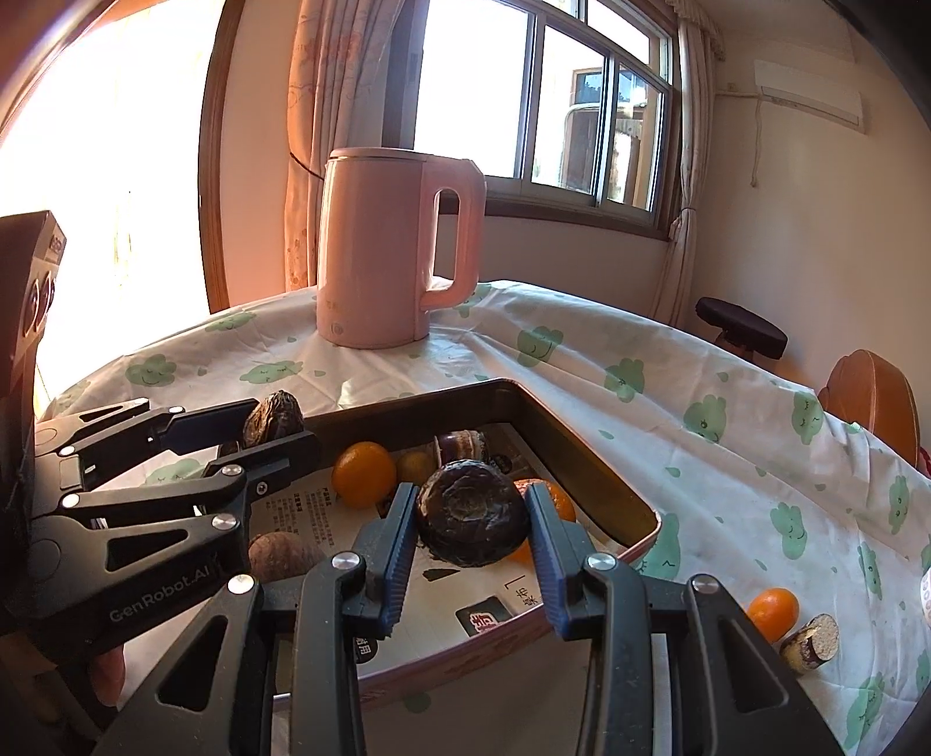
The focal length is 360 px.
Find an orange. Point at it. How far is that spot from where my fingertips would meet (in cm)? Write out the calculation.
Where the fingertips would meet: at (472, 499), depth ≈ 12.9 cm
Orange: at (363, 478), depth ≈ 18.7 cm
Ahead = object depth − fingertip depth = 18.7 − 12.9 = 5.8 cm
Right of the fingertips ≈ -5.9 cm
Down from the fingertips ≈ 0.6 cm
Straight-line distance = √(ahead² + right² + down²) = √(5.8² + (-5.9)² + 0.6²) = 8.3 cm
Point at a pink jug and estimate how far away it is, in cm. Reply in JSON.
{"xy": [376, 295], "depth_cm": 35.2}
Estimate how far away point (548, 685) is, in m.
0.119
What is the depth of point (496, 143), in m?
1.135
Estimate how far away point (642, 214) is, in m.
1.712
